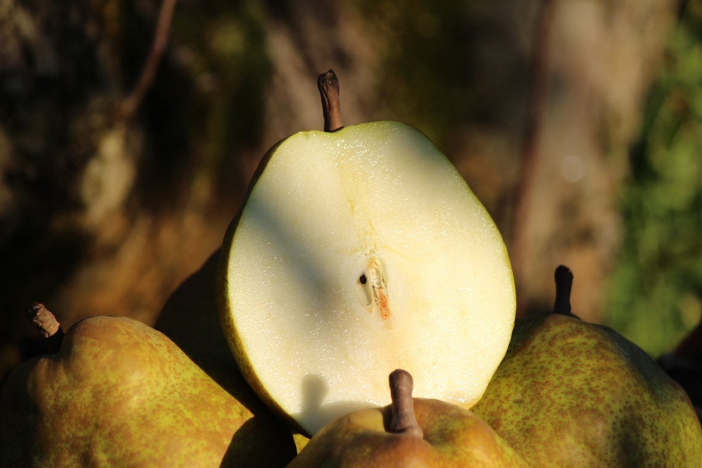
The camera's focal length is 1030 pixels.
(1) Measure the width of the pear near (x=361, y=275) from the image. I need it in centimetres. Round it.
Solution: 8cm.
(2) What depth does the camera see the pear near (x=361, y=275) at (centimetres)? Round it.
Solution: 30cm.
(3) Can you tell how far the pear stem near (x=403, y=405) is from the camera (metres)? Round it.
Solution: 0.25m.
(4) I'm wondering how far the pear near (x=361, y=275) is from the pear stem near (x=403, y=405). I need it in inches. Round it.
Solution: 2in.
